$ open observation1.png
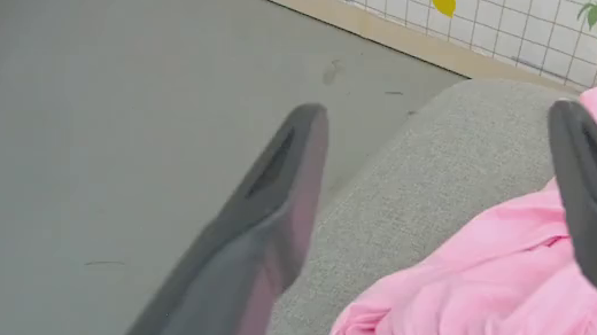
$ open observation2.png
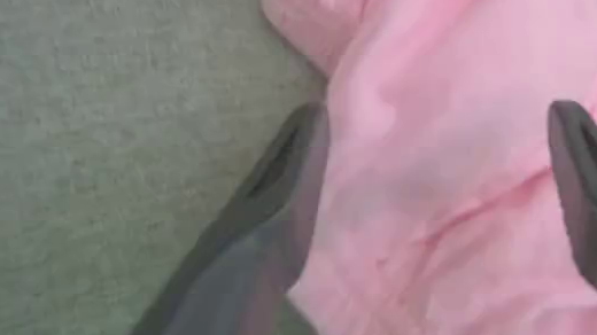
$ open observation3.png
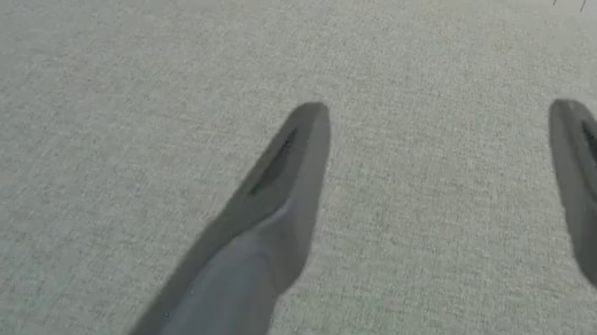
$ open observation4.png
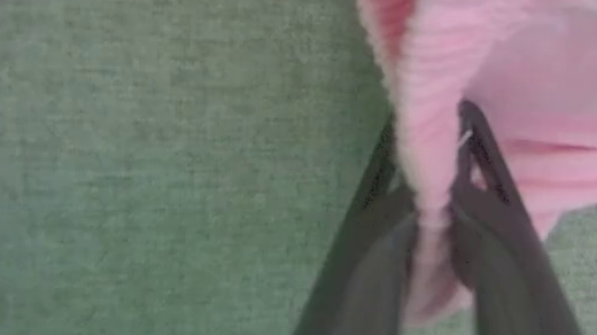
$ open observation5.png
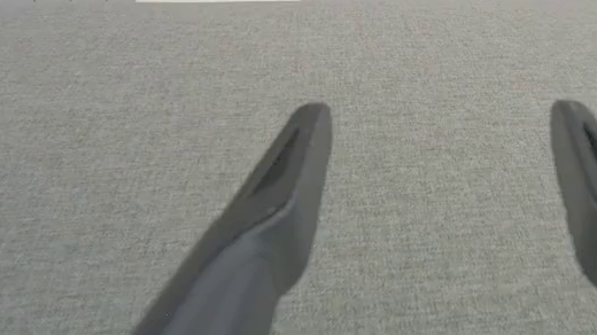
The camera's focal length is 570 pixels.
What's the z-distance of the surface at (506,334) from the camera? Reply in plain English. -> Roughly 15.6 centimetres.
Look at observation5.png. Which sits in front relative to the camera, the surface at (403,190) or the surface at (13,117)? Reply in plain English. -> Closer: the surface at (403,190)
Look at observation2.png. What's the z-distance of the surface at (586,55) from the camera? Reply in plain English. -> The surface at (586,55) sits about 14.1 centimetres away.
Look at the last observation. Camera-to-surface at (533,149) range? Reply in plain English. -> About 20.8 centimetres.
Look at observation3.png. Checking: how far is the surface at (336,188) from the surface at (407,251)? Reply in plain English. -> It's about 4.3 centimetres.
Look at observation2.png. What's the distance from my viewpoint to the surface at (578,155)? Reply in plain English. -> About 8.5 centimetres from the camera.
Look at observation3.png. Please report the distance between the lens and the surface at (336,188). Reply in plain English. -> About 25.1 centimetres.
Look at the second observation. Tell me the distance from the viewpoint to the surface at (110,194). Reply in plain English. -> It's about 13.8 centimetres away.
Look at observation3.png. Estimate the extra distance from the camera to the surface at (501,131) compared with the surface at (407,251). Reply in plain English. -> 5.1 centimetres behind.
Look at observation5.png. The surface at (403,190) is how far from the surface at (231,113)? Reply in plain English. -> My estimate is 8.1 centimetres.
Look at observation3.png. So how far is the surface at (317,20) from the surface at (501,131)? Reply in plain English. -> 14.0 centimetres
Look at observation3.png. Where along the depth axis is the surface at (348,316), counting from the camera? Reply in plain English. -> That's 21.2 centimetres.
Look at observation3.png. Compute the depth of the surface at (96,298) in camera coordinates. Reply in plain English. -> Estimated at 21.8 centimetres.
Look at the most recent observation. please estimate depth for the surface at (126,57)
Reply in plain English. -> Maybe 27.9 centimetres.
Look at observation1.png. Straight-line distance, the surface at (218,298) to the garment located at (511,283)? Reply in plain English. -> 22.7 centimetres
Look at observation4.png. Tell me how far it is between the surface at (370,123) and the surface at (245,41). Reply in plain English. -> That's roughly 2.5 centimetres.
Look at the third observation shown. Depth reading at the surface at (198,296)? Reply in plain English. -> Looks like 7.5 centimetres.
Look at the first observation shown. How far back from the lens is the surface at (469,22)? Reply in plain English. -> About 100.5 centimetres from the camera.
